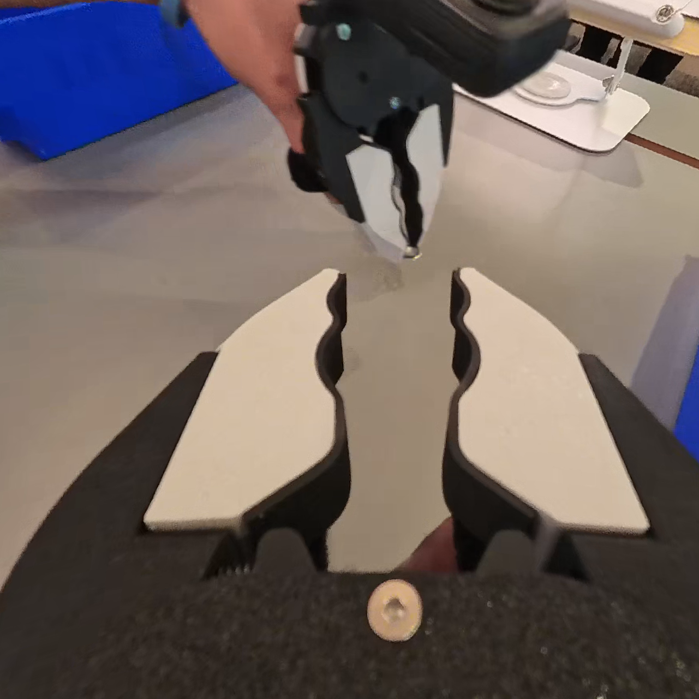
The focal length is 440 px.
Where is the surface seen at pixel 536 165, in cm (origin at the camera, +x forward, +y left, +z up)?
(39.3, -18.4, 18.2)

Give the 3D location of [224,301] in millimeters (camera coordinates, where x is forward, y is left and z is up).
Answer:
(300, 80, 35)

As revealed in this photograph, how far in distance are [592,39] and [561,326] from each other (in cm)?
217.0

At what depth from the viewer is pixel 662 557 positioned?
0.057 meters

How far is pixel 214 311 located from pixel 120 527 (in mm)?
240

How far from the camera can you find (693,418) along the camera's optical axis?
22.0 centimetres

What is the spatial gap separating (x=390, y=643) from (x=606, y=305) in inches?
12.46

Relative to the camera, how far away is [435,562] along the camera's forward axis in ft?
0.705

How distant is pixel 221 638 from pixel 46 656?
0.020 meters

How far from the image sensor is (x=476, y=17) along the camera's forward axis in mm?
118

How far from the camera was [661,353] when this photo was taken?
0.906 feet

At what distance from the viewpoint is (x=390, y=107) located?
205 millimetres

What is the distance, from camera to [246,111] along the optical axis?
432 millimetres

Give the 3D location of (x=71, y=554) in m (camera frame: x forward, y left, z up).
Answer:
(0.066, 0.036, -0.026)

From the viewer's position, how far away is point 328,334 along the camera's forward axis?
0.326 feet

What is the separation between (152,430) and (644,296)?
34.3cm

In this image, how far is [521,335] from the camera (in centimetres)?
9.5
